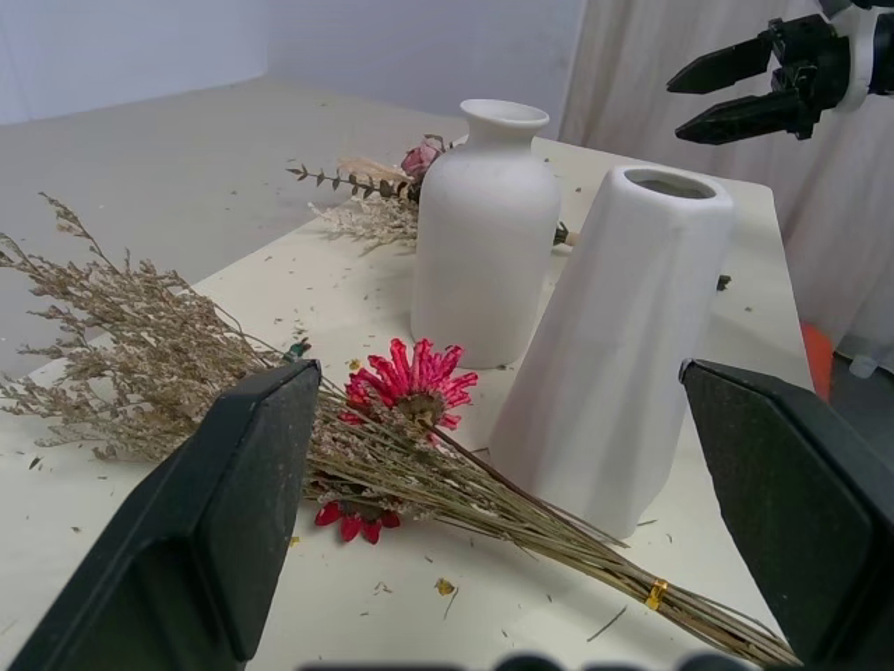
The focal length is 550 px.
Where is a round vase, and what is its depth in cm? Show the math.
Position in the image: (489, 203)
Endpoints: (419, 226), (551, 242)
Span in the image = sqrt((551 - 419)**2 + (242 - 226)**2) = 133 px
Actual span ~ 7.0 cm
Distance = focal length * actual span / span in the image = 550 * 7.0 / 133 = 28.9 cm
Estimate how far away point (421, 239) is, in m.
0.297
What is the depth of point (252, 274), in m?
0.379
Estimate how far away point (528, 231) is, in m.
0.280
